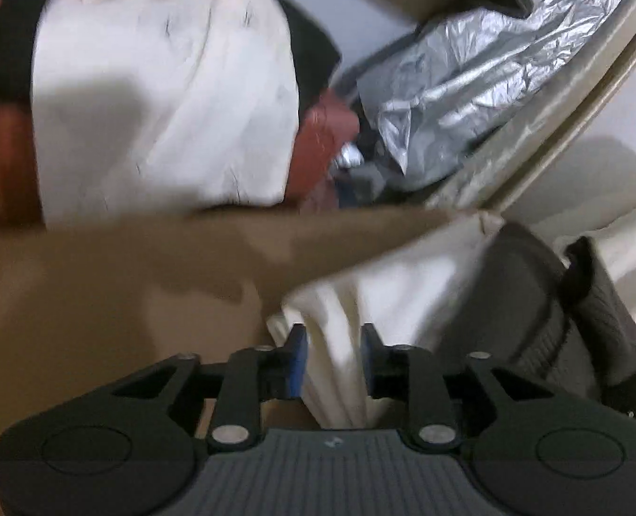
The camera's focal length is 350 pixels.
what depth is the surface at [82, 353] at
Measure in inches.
5.9 inches
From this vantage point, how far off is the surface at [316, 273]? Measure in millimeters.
276 millimeters
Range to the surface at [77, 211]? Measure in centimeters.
19.0 centimeters
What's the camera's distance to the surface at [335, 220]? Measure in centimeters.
33.7 centimeters
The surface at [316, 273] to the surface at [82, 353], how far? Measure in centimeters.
18.2 centimeters
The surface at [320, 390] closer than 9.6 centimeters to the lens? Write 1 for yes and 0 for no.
0
